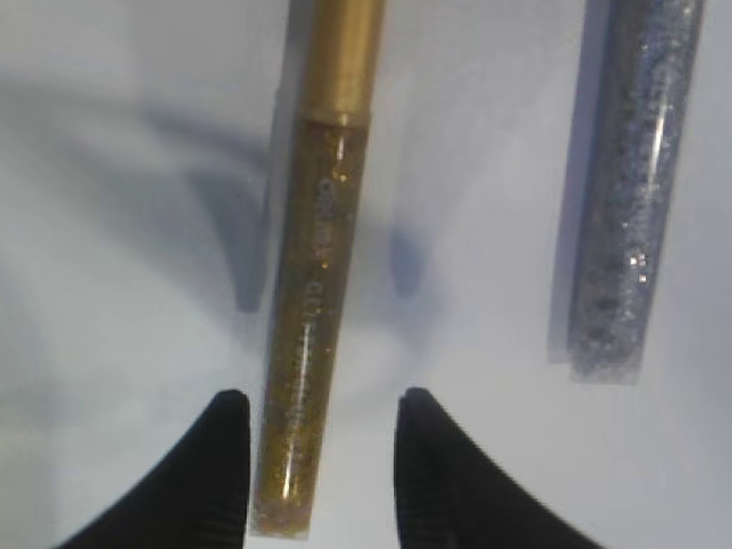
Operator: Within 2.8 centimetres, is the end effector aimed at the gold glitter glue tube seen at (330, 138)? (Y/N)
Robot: N.
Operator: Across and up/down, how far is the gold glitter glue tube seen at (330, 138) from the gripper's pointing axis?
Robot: Right: 0.1 centimetres, up: 5.2 centimetres.
